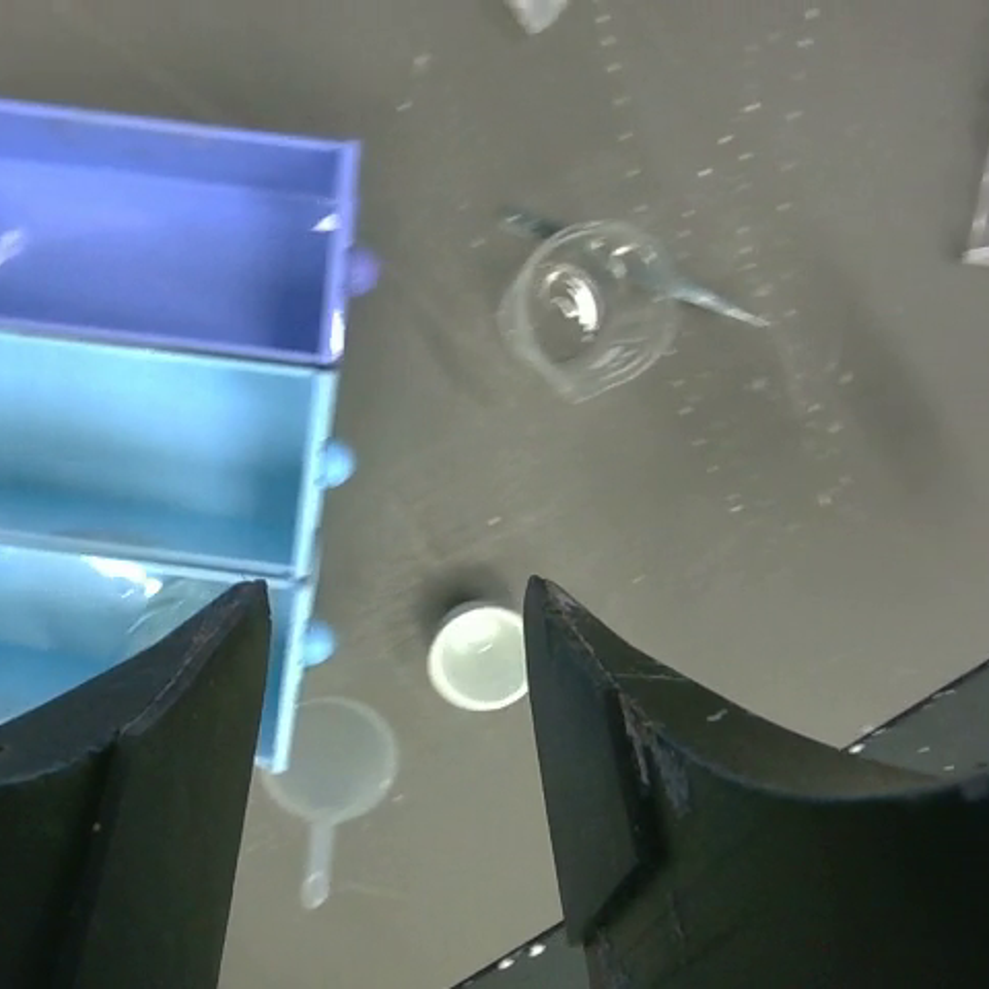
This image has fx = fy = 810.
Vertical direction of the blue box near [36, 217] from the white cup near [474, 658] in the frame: up
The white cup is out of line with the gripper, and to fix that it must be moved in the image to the left.
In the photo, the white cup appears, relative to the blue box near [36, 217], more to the right.
